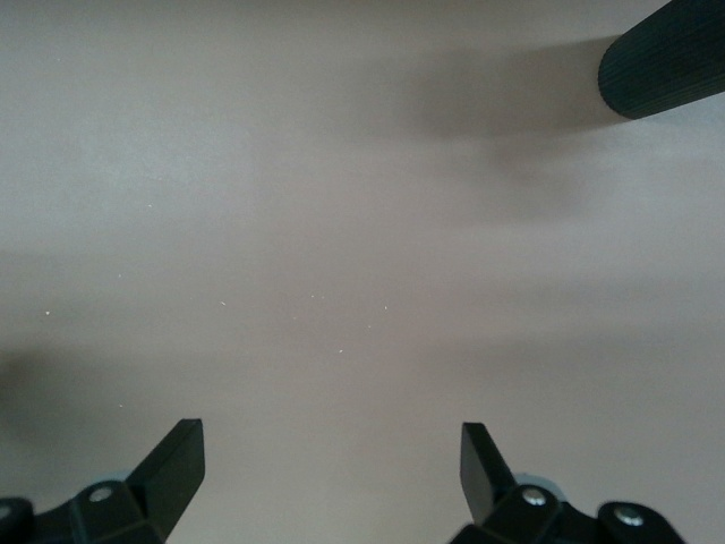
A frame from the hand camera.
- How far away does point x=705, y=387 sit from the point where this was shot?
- ~55.2cm
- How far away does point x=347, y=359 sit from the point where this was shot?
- ~54.9cm
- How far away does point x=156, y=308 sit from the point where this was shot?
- ~54.1cm
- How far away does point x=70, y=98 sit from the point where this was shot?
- ~50.2cm
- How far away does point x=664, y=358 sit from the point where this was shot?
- ~54.7cm
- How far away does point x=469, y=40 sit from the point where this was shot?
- ~48.9cm
